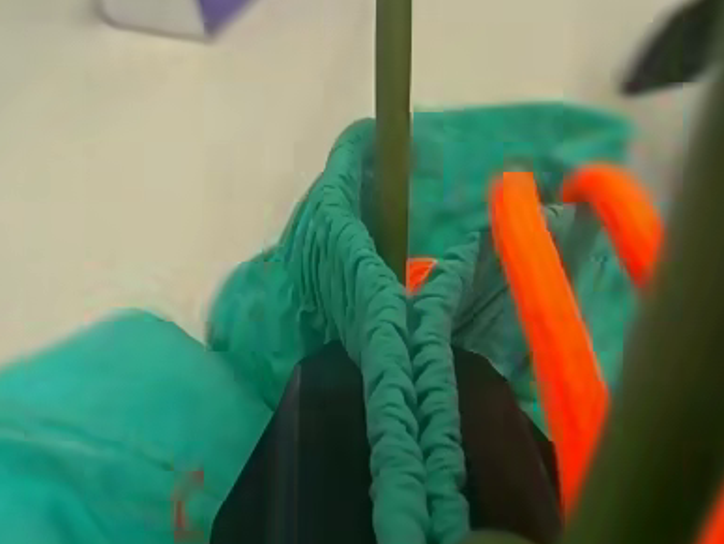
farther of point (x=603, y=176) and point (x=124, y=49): point (x=124, y=49)
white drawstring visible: false
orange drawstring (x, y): (x=550, y=311)
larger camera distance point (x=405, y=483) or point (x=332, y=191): point (x=332, y=191)
